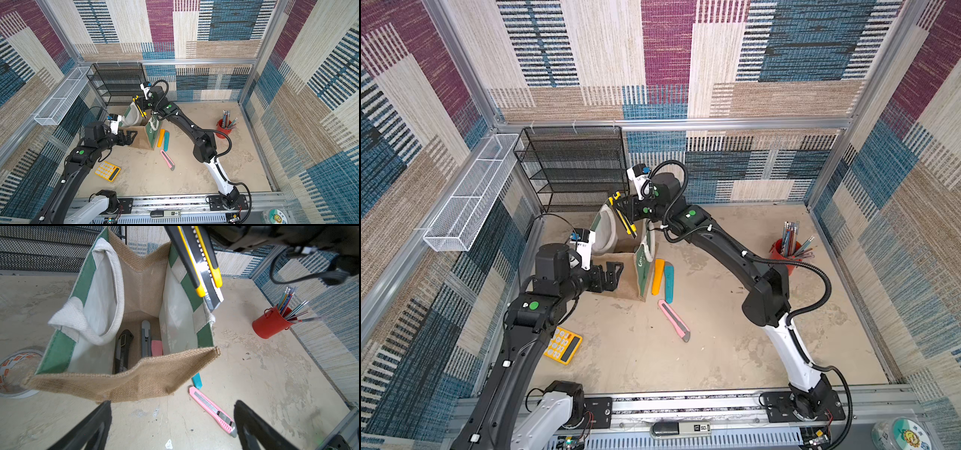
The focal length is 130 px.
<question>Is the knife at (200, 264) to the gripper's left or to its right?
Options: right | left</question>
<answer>right</answer>
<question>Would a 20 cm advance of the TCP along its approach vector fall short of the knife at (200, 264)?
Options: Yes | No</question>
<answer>No</answer>
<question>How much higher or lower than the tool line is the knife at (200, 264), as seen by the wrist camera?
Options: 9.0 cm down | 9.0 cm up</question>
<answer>9.0 cm up</answer>
